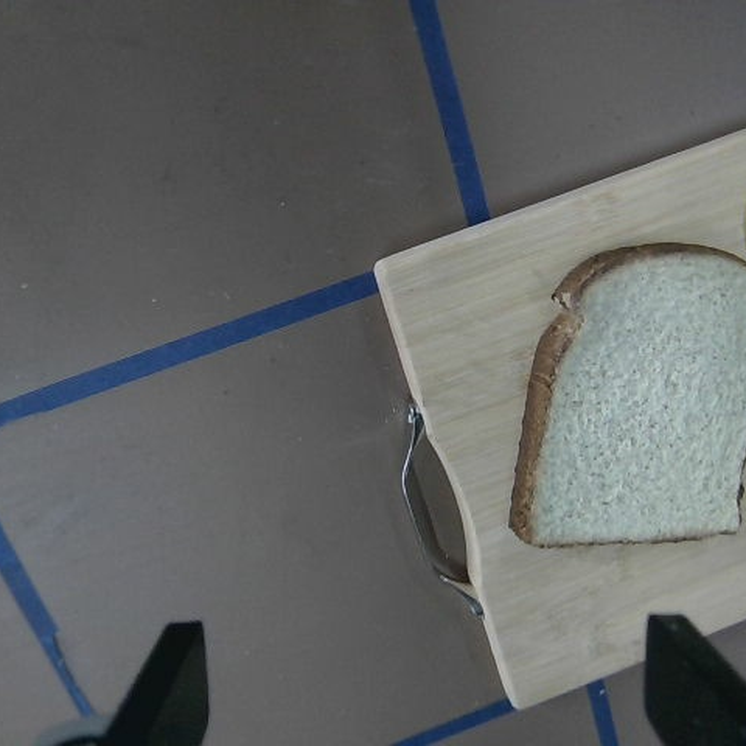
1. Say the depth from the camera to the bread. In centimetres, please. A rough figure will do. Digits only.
31
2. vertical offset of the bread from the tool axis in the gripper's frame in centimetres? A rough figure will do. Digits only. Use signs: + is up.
4
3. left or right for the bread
right
